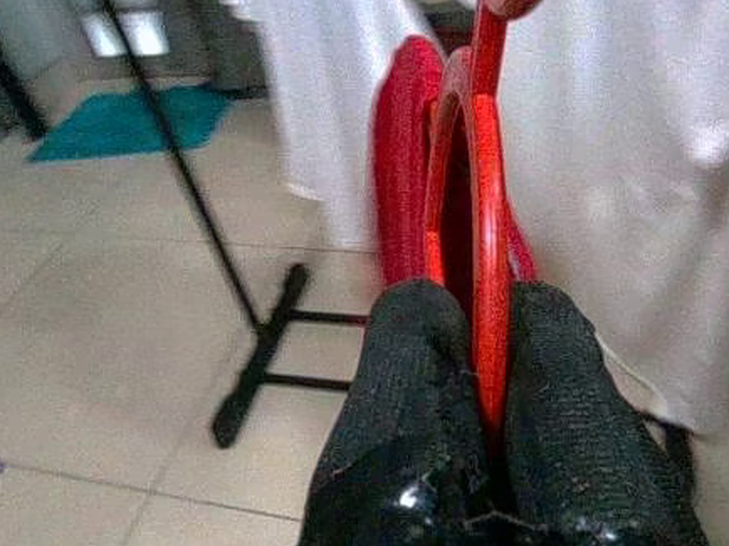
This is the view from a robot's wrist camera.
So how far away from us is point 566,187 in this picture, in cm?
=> About 81.3 cm.
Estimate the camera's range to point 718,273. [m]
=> It's about 0.665 m away.
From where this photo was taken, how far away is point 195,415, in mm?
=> Roughly 1090 mm from the viewpoint.
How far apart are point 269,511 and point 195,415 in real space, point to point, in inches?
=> Looks like 8.7 in.
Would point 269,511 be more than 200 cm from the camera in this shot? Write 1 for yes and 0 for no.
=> 0
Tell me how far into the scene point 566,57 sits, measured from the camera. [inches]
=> Roughly 27.2 in from the viewpoint.
